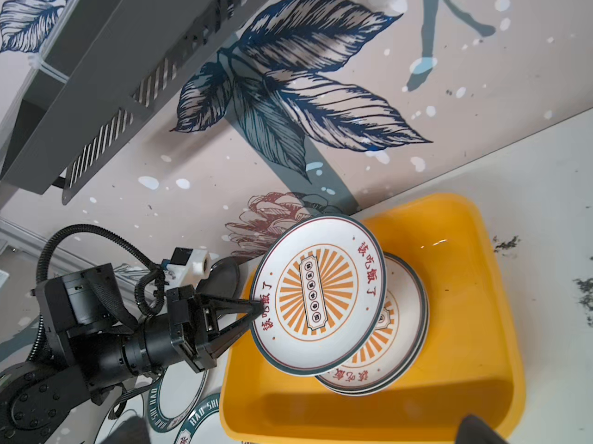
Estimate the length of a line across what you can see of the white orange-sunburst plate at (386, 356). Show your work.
True size ≈ 15.2 cm
Opposite edges: (351, 395), (417, 276)
Size in the image = √((417 − 351)² + (395 − 276)²) = 136 px
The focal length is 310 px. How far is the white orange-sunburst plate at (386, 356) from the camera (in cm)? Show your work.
Distance from the camera = focal length × true size ÷ size in the image = 310 × 15.2 ÷ 136 = 34.6 cm
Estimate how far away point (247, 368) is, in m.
0.461
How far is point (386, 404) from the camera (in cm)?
35.2
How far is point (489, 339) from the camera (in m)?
0.322
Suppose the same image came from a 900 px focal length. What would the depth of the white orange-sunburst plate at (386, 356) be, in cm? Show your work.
Distance from the camera = focal length × true size ÷ size in the image = 900 × 15.2 ÷ 136 = 100.6 cm
